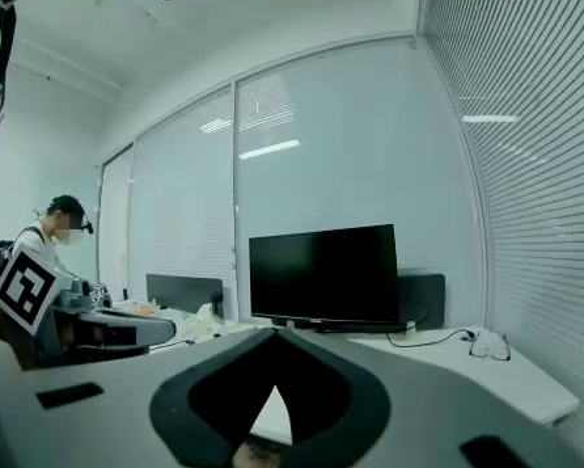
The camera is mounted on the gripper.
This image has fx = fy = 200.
### From where this photo was taken, how far away is pixel (224, 244) (m)? Digits only.
1.144

### camera to pixel (98, 241) distance pls
(in m) Digits only.
1.846

### If I'm looking through this camera, how far away is pixel (440, 241) (m)? Digits only.
0.794

### Is pixel (261, 126) at a shallower depth than pixel (94, 186)?
yes

### What's the distance from my viewpoint to pixel (265, 234) (m)? Digits only.
1.073

